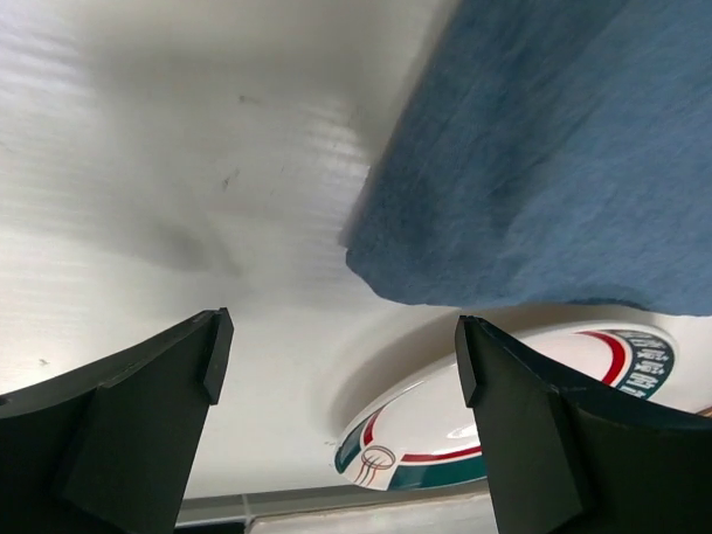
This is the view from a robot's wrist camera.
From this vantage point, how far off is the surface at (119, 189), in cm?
12.8 cm or so.
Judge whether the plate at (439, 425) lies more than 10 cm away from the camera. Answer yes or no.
Yes
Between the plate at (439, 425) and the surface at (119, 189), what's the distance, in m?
Approximately 0.248 m.
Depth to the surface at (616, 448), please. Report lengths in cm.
About 6.0 cm.
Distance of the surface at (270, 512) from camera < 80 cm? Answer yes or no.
Yes
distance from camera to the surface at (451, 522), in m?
0.525 m, roughly.
